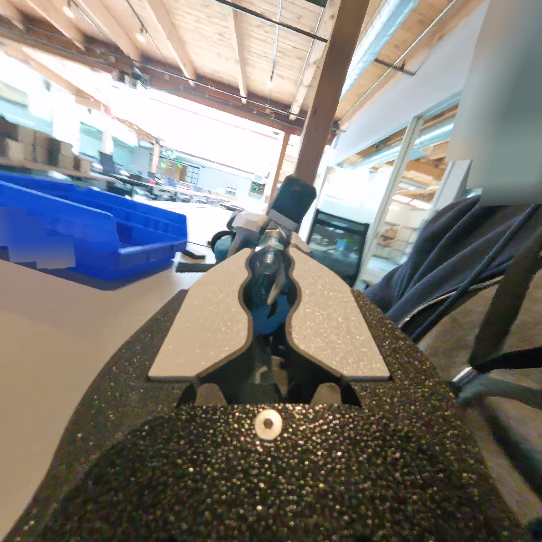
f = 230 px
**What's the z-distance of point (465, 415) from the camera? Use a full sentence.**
Point (465, 415) is at a depth of 0.5 feet.

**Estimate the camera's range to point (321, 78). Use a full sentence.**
Point (321, 78) has a depth from the camera of 5.2 feet.

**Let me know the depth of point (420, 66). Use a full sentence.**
In camera coordinates, point (420, 66) has a depth of 9.3 feet.

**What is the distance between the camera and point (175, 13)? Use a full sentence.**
In this image, the depth of point (175, 13) is roughly 11.8 feet.

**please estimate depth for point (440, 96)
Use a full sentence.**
Along the camera's viewing axis, point (440, 96) is 7.6 feet out.

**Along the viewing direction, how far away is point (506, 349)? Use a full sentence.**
From where the picture was taken, point (506, 349) is about 0.5 feet away.

